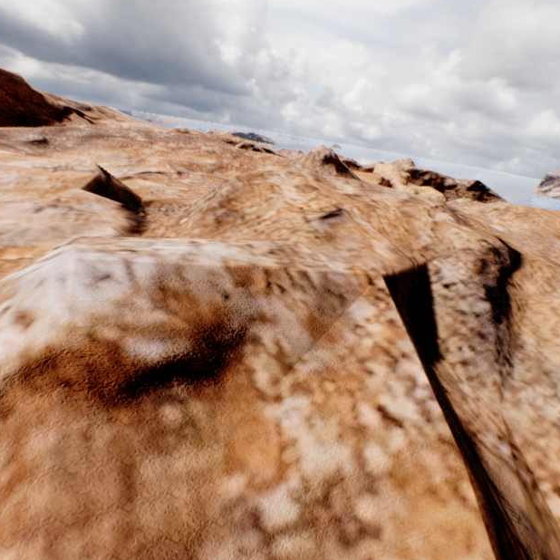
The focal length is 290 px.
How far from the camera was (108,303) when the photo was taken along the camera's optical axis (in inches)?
111

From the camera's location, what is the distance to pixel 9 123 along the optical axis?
24463mm

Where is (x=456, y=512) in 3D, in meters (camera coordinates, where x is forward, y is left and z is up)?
(2.19, -1.33, -1.75)

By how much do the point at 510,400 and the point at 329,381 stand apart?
11.7 ft

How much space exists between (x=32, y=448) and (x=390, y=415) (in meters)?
2.88

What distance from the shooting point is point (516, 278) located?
628 centimetres

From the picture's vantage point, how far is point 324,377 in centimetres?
314

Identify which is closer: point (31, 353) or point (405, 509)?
point (405, 509)

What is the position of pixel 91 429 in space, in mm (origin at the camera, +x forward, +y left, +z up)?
(2153, 1395, -1113)

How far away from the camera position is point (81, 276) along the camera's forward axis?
2.86 m

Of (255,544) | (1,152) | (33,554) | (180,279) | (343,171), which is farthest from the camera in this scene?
(343,171)

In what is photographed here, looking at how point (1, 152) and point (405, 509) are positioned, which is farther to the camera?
point (1, 152)

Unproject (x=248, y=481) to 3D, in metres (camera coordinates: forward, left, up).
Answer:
(2.37, 0.25, -1.65)

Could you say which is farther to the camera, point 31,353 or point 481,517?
point 31,353

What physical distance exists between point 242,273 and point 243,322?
2.10ft

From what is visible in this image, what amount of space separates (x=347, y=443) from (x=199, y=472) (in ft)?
4.24

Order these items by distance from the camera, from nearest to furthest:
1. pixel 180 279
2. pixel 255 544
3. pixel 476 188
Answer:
pixel 255 544, pixel 180 279, pixel 476 188

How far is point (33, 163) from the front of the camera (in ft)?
29.5

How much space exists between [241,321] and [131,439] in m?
1.48

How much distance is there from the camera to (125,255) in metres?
3.20

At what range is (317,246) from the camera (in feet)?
16.2

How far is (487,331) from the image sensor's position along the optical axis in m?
5.16

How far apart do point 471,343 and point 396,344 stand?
2623 millimetres
